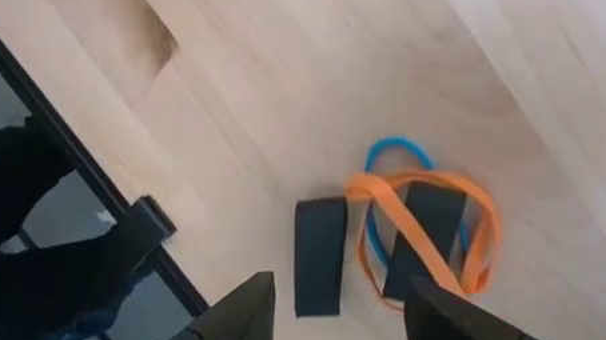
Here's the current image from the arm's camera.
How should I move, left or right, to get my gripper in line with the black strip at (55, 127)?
left

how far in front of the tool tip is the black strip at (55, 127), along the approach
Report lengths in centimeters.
14.7

